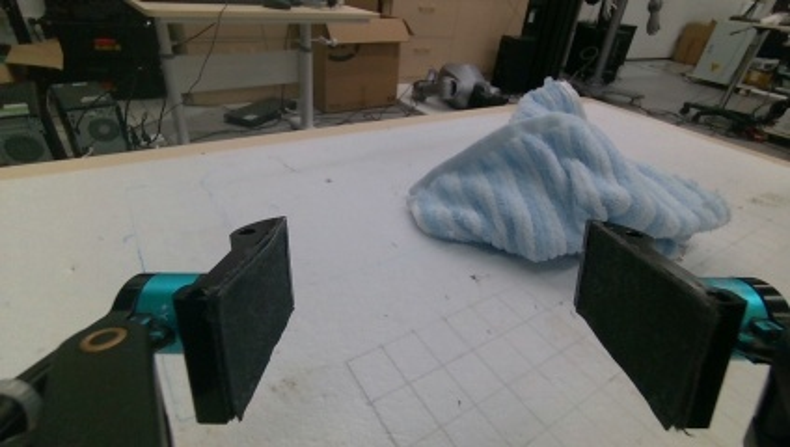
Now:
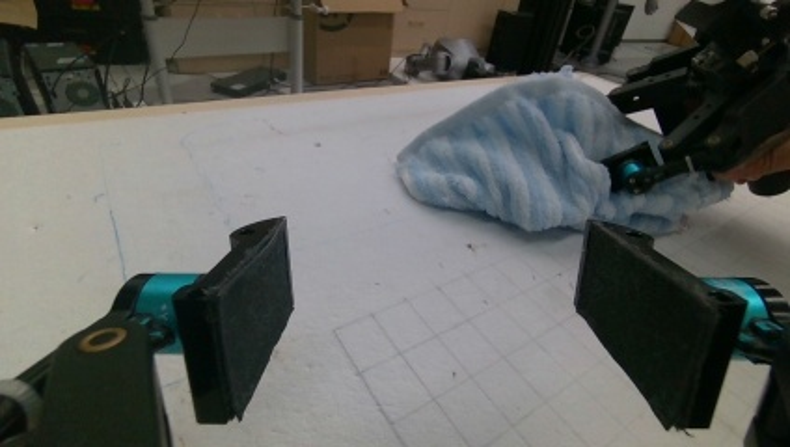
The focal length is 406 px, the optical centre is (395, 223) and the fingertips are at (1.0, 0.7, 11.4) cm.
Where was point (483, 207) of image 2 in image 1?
[488, 240]
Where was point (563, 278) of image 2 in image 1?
[564, 307]
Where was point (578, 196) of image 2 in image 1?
[581, 224]
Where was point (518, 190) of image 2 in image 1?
[522, 223]
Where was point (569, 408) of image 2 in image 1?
[569, 435]
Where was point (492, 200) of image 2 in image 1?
[497, 233]
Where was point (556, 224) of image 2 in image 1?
[561, 253]
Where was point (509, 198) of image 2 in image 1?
[513, 231]
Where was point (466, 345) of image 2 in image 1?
[471, 374]
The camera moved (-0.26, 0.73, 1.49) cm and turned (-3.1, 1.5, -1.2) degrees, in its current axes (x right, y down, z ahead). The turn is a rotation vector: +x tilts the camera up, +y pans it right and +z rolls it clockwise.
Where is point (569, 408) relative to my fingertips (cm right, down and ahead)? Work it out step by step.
Match in image 1: (569, 435)
Lens distortion: small
Corrected for the turn = (569, 435) rotated by (3.1, -1.5, 1.2) degrees = (548, 409)
Shift in x = 548 − 569 = -21 px
Pixels from centre = 548 − 395 = 153 px
Depth = (focal length × move right − pixels from centre × move ahead) / shift = (406 × (-0.26) − 153 × 1.49) / (-21) = (-105.56 − 227.97) / (-21) = -333.53 / (-21) = 15.9 cm
Right of the camera = (x − centre x) × depth / focal length = (569 − 395) × 15.9 / 406 = 6.8 cm
Down from the camera = (y − centre y) × depth / focal length = (408 − 223) × 15.9 / 406 = 7.2 cm
Offset = (right, down, depth) − fingertips = (6.8, 7.2, 15.9) − (1.0, 0.7, 11.4) = (5.8, 6.5, 4.5) cm
Between the fingers? no
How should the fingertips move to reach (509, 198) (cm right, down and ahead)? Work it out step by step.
Match in image 1: (513, 231)
Lens distortion: small
Corrected for the turn = (513, 231) rotated by (3.1, -1.5, 1.2) degrees = (502, 211)
Shift in y = 211 − 198 = 13 px
Pixels from centre = 211 − 223 = -12 px
Depth = (focal length × move down − pixels from centre × move ahead) / shift = (406 × 0.73 − (-12) × 1.49) / 13 = (296.38 − (-17.88)) / 13 = 314.26 / 13 = 24.2 cm
Right of the camera = (x − centre x) × depth / focal length = (509 − 395) × 24.2 / 406 = 6.8 cm
Down from the camera = (y − centre y) × depth / focal length = (198 − 223) × 24.2 / 406 = -1.5 cm
Offset = (right, down, depth) − fingertips = (6.8, -1.5, 24.2) − (1.0, 0.7, 11.4) = (5.8, -2.2, 12.8) cm
Between the fingers? no
